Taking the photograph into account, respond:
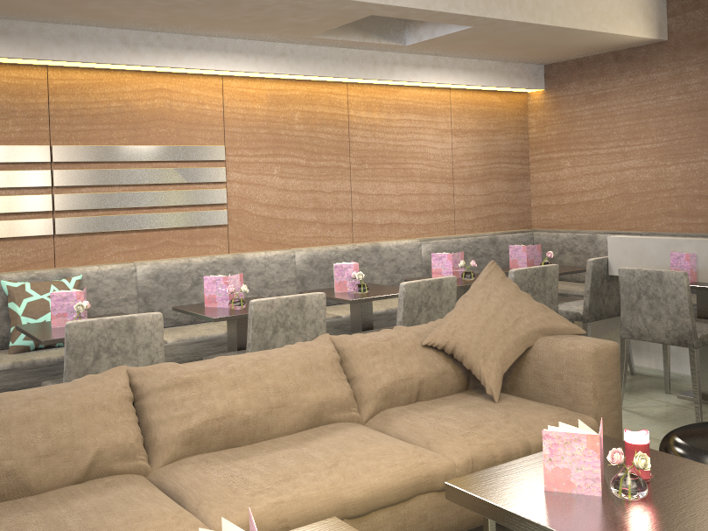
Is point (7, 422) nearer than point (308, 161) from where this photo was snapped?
Yes

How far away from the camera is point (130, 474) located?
237cm

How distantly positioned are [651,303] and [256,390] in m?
2.35

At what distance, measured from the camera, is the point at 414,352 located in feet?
9.90

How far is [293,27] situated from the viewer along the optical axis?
4380mm

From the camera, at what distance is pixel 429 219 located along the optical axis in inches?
230

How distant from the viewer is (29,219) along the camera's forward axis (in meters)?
4.20

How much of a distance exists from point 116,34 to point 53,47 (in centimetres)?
36

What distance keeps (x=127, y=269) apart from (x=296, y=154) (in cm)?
142

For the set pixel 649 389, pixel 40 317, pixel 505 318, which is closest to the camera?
pixel 505 318

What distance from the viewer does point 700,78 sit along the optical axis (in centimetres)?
516

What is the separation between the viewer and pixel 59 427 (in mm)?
2259

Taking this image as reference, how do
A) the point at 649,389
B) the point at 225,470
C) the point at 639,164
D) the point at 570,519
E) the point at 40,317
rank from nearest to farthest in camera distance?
the point at 570,519
the point at 225,470
the point at 40,317
the point at 649,389
the point at 639,164

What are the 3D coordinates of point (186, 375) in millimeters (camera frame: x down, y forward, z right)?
(355, 2526, -541)

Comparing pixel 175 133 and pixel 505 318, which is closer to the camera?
pixel 505 318

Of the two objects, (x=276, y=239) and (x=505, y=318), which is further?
(x=276, y=239)

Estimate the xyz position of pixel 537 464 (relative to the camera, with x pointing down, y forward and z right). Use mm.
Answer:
(569, 2311, 528)

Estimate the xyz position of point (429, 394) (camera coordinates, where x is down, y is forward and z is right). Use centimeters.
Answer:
(49, 302, 29)

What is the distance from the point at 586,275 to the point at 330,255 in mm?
1615

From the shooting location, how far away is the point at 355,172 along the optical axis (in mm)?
5438

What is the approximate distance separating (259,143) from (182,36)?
0.88 m

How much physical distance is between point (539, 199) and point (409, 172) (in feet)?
4.32

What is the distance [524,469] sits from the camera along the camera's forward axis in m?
2.27
